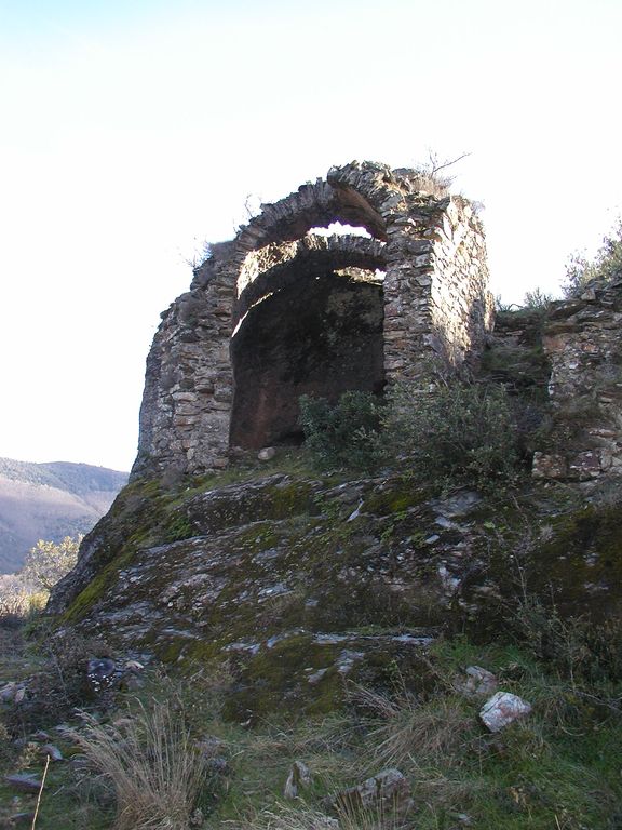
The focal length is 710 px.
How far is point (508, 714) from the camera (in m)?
3.72
